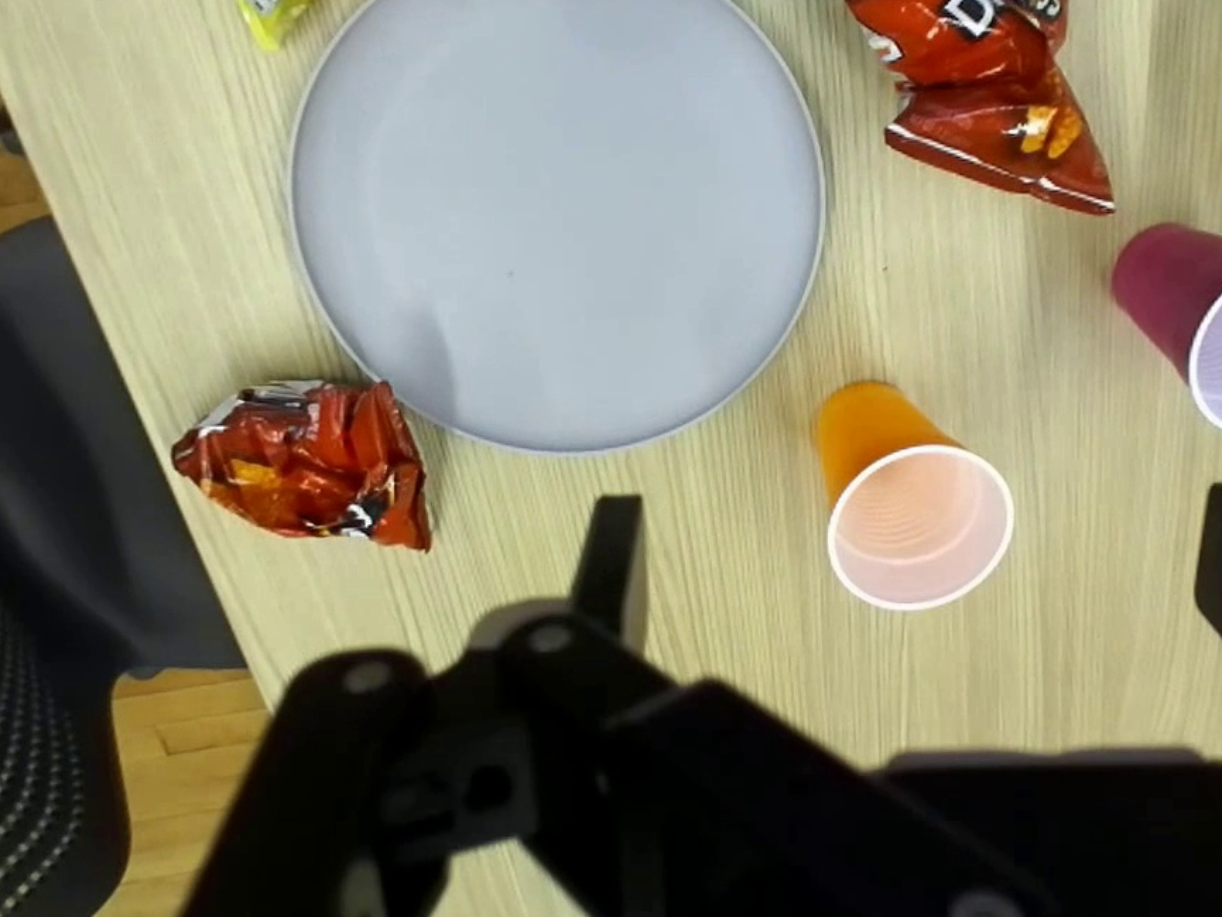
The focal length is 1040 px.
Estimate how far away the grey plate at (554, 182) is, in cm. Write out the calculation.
Actual size: about 26.8 cm
Opposite edges: (303, 261), (813, 127)
Apparent size = sqrt((813 - 303)^2 + (261 - 127)^2) = 527 px
Depth = focal length * actual size / apparent size = 1040 * 26.8 / 527 = 52.9 cm
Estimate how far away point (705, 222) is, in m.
0.543
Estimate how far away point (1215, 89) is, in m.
0.542
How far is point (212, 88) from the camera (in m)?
0.496
